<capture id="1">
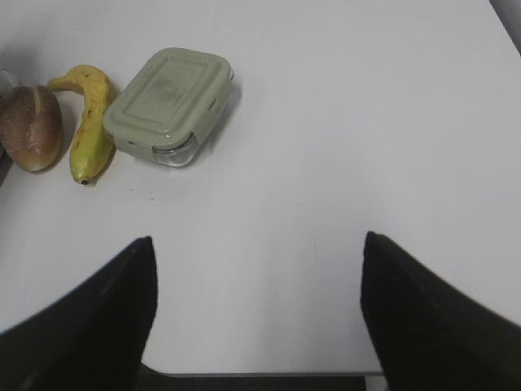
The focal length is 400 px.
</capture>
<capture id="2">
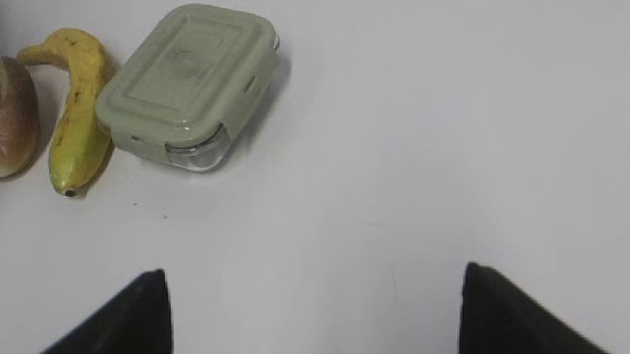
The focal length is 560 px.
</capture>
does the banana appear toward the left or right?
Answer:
left
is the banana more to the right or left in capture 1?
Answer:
left
